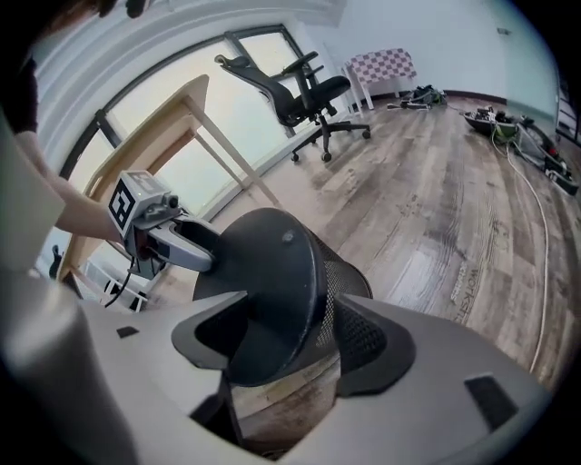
Q1. I need to know which is nearer the camera, the wooden table leg at (x=218, y=137) or the spot at (x=313, y=133).
A1. wooden table leg at (x=218, y=137)

Q2. What depth would a depth sensor at the camera report for the spot at (x=374, y=202) (cm)? Leave out the unit.
A2. 45.7

Q3. In the actual world, the wooden table leg at (x=218, y=137) is how far from the spot at (x=259, y=133) (cm)? Leave out the unit.
A3. 120.5

Q4. What's the depth to the spot at (x=259, y=133) (cm)? Leave out the unit.
A4. 148.2

Q5. Work out how much farther the spot at (x=205, y=209) lies from the camera than the spot at (x=325, y=163) does. Report lengths in cm. Leave out the unit.
A5. 46.7

